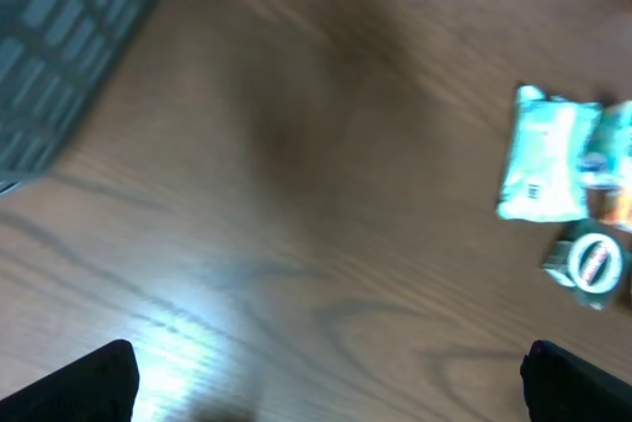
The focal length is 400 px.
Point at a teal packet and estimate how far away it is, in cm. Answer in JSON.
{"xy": [543, 193], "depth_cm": 35.8}
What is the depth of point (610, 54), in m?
0.406
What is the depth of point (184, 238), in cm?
32.4
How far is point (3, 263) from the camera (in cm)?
29.8
